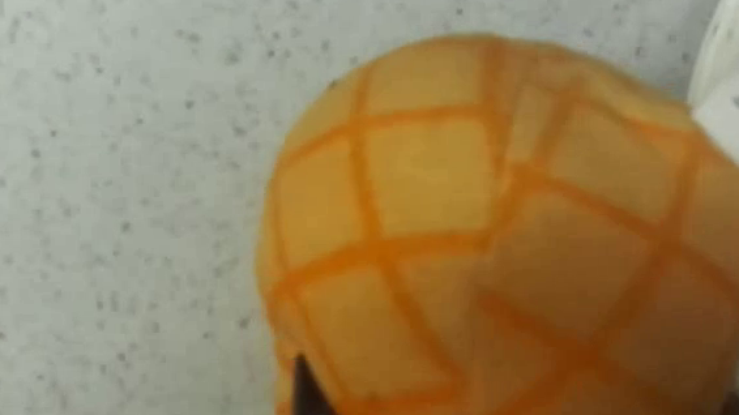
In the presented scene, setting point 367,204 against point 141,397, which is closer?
point 367,204

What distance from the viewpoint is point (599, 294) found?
0.133 m

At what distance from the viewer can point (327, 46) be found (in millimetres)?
198

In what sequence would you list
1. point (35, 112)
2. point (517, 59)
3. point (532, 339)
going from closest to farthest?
point (532, 339) → point (517, 59) → point (35, 112)

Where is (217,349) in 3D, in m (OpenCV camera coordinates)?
(-0.032, 0.030, 0.200)

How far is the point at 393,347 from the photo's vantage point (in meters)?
0.133

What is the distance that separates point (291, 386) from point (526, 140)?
0.174ft

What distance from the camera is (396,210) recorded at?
0.453 feet

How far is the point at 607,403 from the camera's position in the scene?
0.430 feet

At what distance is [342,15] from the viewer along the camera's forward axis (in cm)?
19.8

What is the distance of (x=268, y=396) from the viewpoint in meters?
0.202

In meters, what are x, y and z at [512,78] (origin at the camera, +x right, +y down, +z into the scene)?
(0.021, -0.019, 0.148)

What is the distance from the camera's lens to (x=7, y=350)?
0.194 m

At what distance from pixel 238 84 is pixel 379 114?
57 mm

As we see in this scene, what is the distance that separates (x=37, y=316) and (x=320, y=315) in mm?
83

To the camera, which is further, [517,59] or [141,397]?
[141,397]

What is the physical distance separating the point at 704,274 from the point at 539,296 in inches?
0.96

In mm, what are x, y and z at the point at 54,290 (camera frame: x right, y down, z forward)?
(-65, 17, 194)

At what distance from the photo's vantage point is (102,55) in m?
0.192

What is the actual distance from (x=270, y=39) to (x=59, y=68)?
43 mm

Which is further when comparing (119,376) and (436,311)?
(119,376)

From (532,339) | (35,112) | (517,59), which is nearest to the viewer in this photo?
(532,339)
